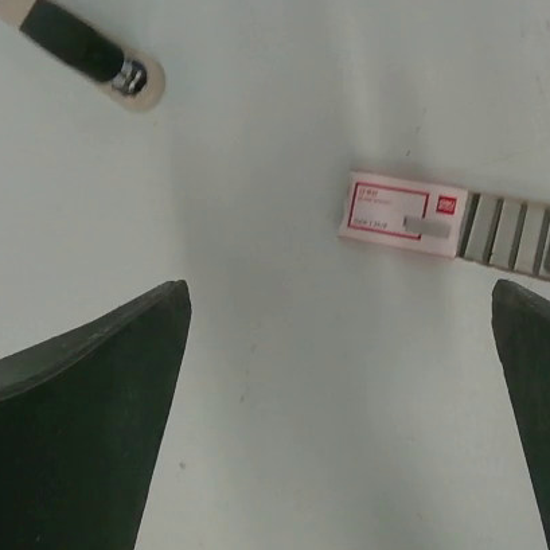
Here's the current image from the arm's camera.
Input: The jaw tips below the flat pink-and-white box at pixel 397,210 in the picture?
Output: Yes
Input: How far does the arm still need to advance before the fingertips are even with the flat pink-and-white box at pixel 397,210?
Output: About 118 millimetres
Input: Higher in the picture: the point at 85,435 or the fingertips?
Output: The fingertips
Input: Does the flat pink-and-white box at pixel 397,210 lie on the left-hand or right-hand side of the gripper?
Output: Right
